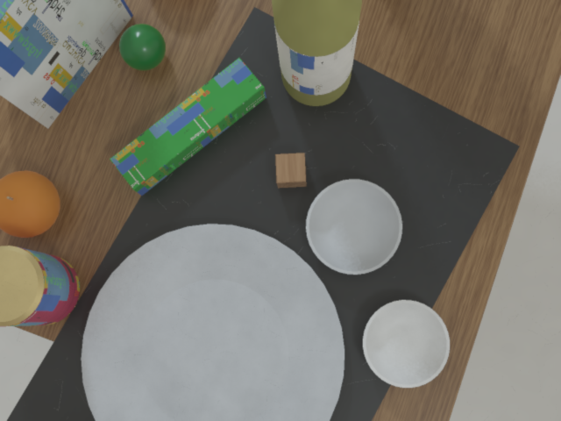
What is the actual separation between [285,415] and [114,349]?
0.617ft

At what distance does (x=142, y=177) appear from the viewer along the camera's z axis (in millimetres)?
736

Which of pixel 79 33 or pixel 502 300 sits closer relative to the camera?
pixel 79 33

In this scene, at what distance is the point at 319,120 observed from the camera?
775 millimetres

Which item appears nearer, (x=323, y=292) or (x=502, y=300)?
(x=323, y=292)

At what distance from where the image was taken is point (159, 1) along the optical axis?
31.69 inches

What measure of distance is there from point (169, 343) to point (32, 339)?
0.929 metres

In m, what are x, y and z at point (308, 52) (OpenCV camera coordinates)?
(0.024, -0.137, 0.621)

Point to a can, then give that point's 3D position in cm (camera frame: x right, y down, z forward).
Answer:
[35, 288], at (-22.3, 7.1, 65.1)

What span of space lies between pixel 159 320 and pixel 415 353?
0.876 feet

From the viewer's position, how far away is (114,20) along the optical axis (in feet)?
2.534

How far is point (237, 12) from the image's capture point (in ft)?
2.620

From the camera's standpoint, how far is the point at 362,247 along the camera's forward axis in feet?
2.457

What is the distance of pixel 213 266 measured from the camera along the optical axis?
749 mm

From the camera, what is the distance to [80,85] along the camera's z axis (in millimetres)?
793

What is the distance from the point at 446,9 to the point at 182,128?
1.047ft

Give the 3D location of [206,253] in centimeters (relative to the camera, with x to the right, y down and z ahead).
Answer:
(-7.7, 4.5, 74.8)

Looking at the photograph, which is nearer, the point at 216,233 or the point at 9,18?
the point at 9,18

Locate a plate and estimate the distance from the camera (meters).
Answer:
(213, 333), 0.743 meters
